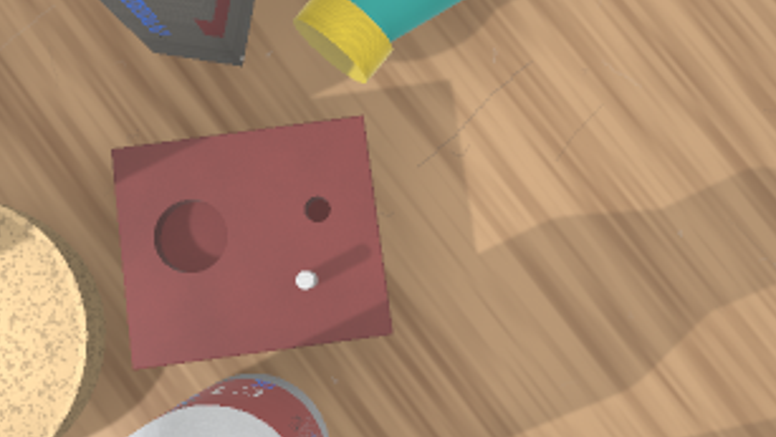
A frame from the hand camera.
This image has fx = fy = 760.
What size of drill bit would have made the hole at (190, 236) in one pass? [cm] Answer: 2.3 cm
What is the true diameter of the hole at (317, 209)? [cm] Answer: 0.8 cm
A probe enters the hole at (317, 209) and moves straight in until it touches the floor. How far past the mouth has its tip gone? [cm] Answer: 1.0 cm
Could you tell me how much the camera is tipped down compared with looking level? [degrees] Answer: 85 deg
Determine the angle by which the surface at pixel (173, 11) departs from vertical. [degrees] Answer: 0 deg
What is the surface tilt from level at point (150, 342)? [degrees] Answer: 0 deg
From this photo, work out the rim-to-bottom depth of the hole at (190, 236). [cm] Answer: 0.8 cm
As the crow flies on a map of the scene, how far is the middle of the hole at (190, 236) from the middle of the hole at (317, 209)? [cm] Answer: 4.0 cm
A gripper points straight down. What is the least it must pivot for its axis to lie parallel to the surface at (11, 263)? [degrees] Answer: 90 deg
